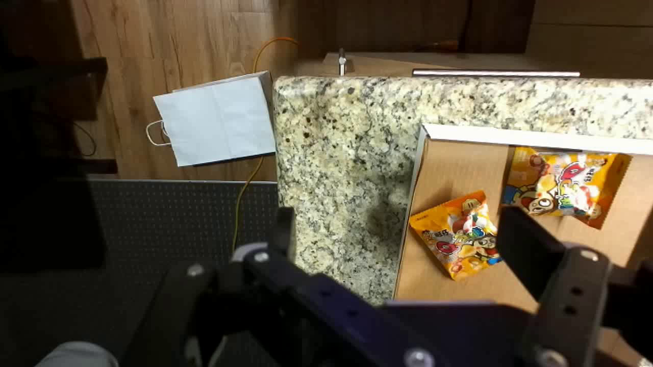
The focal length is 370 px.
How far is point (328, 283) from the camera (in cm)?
9.5
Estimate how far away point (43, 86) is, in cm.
126.9
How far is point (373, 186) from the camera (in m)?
0.434
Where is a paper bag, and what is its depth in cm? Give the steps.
Location: (217, 120)
Opposite edges: (211, 82), (225, 161)
Apparent size = sqrt((225 - 211)^2 + (161 - 82)^2) = 80 px
Physical size: about 26.6 cm
Depth = focal length * physical size / apparent size = 370 * 26.6 / 80 = 123.0 cm
